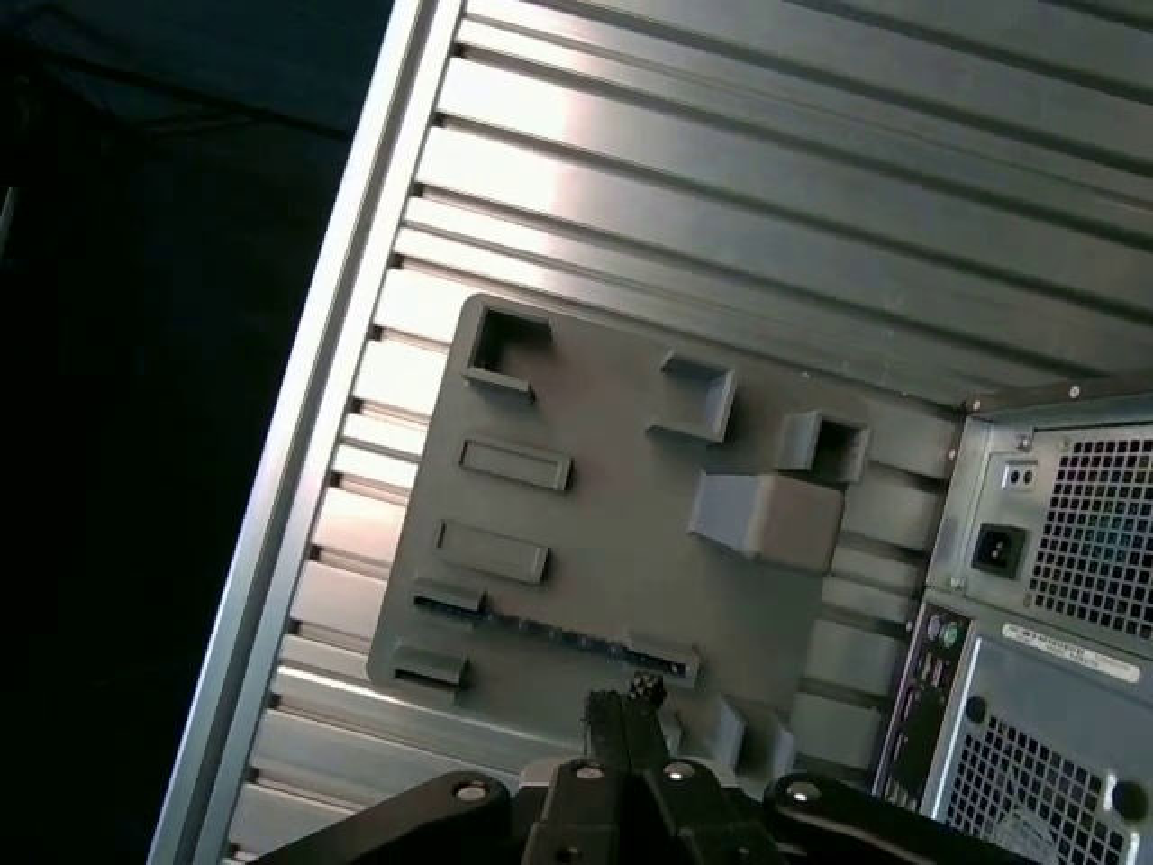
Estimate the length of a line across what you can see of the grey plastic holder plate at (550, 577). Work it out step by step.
Actual size ≈ 21.6 cm
Edges: (569, 741), (676, 335)
Size in pixels = √((676 − 569)² + (741 − 335)²) = 420 px
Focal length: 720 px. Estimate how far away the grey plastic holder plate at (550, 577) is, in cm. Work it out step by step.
Distance from the camera = focal length × actual size / size in pixels = 720 × 21.6 / 420 = 37.0 cm
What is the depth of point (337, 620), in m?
0.37
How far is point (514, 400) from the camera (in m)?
0.37
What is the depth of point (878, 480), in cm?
37.8
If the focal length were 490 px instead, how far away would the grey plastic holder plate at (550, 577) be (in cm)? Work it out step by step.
Distance from the camera = focal length × actual size / size in pixels = 490 × 21.6 / 420 = 25.2 cm
